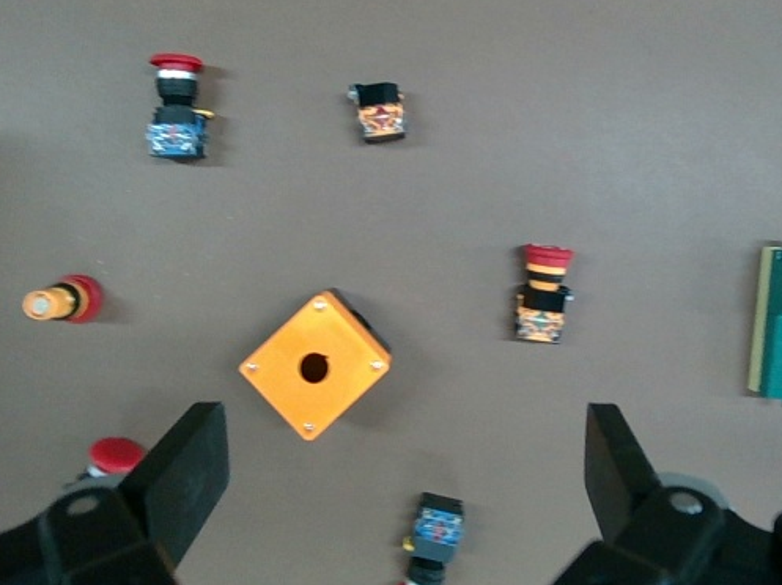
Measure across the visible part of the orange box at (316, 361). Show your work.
Physical size ≈ 7.3 cm
Opposite edges: (283, 326), (354, 402)
Size in the image = sqrt((354 - 283)^2 + (402 - 326)^2) = 104 px
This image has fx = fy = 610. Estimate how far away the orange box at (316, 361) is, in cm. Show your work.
Depth = focal length * physical size / size in the image = 610 * 7.3 / 104 = 42.8 cm
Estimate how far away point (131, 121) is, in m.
0.486
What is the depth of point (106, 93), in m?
0.485
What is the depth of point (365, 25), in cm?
49.6
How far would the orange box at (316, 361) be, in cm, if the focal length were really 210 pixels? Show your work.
Depth = focal length * physical size / size in the image = 210 * 7.3 / 104 = 14.7 cm
